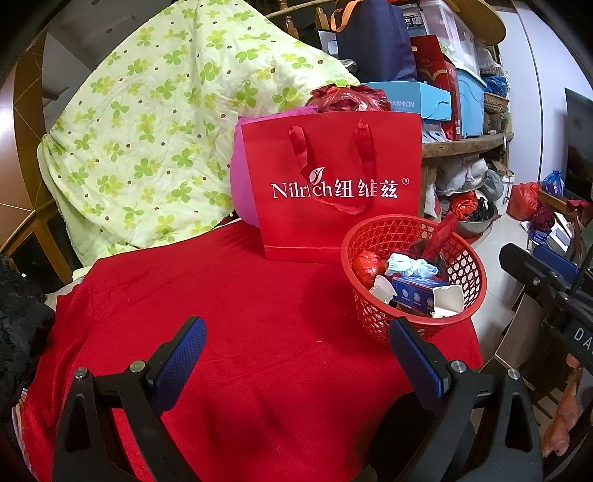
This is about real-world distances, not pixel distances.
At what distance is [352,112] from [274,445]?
532 mm

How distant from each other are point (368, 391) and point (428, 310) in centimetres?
15.2

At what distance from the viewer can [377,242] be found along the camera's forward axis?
1.335 ft

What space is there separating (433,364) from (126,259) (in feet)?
2.845

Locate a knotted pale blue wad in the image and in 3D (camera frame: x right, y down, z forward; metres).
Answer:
(411, 266), at (0.168, 0.017, 0.302)

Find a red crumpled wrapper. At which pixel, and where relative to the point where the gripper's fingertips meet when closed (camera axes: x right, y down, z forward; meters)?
(367, 267), offset (0.112, -0.014, 0.211)

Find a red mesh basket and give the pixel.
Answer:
(459, 260)

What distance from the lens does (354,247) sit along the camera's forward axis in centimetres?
36.4

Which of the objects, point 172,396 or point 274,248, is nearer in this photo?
point 172,396

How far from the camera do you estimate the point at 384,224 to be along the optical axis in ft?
1.293

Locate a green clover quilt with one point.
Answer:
(148,141)

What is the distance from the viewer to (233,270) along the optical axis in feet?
1.874

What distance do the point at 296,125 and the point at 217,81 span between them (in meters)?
0.559

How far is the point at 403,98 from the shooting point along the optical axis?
0.480 metres

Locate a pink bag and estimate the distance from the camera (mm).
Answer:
[243, 185], 663 mm

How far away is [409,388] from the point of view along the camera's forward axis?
268 mm

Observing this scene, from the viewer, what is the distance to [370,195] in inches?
16.46

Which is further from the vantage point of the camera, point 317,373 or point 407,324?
point 317,373

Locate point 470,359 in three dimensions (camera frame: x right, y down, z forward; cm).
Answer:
(34.4, 20.6, 31.5)

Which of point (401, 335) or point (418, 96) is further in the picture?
point (418, 96)

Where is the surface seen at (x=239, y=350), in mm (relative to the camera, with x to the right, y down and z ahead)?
(-101, 170, 371)

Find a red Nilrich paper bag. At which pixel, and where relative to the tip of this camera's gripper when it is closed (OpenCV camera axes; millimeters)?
(333, 185), offset (73, -170, 298)

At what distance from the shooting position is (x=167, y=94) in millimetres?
728
